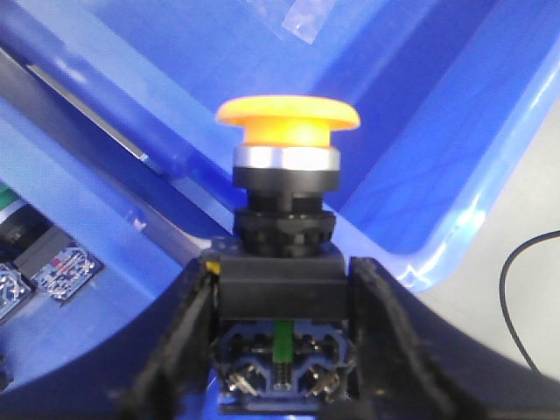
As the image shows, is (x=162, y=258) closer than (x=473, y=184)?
Yes

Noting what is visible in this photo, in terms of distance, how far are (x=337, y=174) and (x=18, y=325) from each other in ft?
0.85

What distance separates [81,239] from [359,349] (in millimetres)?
98

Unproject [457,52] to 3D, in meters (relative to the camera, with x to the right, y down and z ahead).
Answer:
(0.163, -0.127, 0.399)

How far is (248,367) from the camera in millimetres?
108

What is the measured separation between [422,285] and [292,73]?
0.783 feet

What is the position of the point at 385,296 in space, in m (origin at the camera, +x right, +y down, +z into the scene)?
(0.022, 0.023, 0.092)

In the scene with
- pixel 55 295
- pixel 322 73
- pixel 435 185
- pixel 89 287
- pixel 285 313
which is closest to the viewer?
pixel 285 313

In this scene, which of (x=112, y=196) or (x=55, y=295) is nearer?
(x=112, y=196)

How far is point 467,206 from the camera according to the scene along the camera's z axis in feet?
0.60

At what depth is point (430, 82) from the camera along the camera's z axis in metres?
0.39

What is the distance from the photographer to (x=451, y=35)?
40.2 cm

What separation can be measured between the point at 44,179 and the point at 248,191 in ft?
0.26

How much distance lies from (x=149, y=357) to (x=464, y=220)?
14.9 centimetres

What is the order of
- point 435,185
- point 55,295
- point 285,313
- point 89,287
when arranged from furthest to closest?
point 89,287 > point 55,295 > point 435,185 > point 285,313

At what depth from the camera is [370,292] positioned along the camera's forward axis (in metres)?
0.10

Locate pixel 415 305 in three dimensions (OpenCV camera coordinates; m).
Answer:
(0.028, 0.024, 0.090)

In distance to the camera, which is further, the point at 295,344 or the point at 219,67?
the point at 219,67

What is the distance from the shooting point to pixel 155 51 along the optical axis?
328 millimetres

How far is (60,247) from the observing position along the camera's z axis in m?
0.26

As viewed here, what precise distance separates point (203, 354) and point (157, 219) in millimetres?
97

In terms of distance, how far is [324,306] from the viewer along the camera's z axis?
10.6 centimetres

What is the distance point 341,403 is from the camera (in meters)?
0.10
